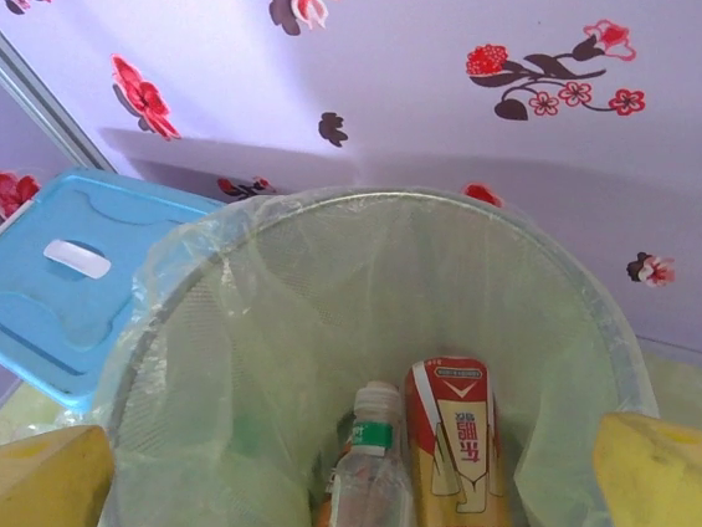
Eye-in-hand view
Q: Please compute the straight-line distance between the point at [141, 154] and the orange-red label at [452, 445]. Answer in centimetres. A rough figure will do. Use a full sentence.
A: In the real scene, the point at [141, 154] and the orange-red label at [452, 445] are separated by 58 cm, point to point.
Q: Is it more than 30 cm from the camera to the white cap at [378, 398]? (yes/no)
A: yes
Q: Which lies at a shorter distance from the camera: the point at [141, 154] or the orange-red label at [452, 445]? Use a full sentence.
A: Between the point at [141, 154] and the orange-red label at [452, 445], the one more in the foreground is the orange-red label at [452, 445].
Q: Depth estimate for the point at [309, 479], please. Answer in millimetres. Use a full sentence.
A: The camera sees the point at [309, 479] at a depth of 454 mm.
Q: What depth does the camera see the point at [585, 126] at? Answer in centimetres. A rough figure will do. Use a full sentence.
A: The distance from the camera to the point at [585, 126] is 35 cm.
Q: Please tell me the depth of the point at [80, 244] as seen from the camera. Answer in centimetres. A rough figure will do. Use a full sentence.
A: From the viewpoint of this photo, the point at [80, 244] is 53 cm away.
